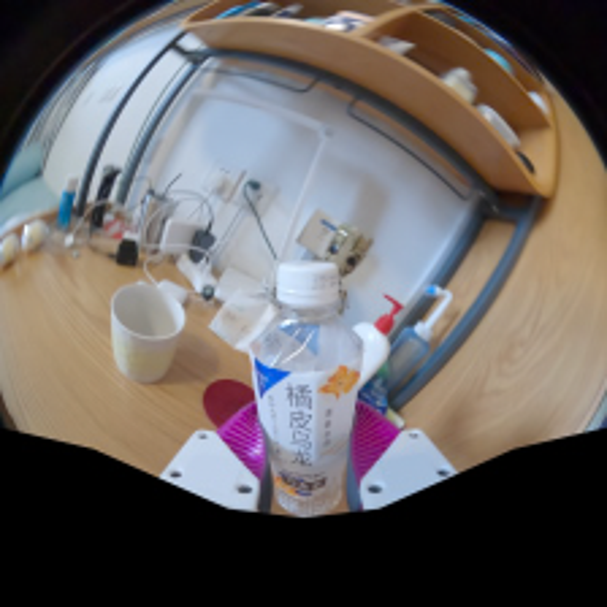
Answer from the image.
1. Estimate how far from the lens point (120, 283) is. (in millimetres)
I'd estimate 311 mm.
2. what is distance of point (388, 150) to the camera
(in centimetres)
Depth: 43.1 cm.
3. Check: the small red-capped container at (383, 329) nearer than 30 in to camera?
Yes
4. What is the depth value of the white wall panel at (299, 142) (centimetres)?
43.8 cm.
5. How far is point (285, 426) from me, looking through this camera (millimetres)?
Close to 96 mm.
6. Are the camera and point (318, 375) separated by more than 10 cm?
No
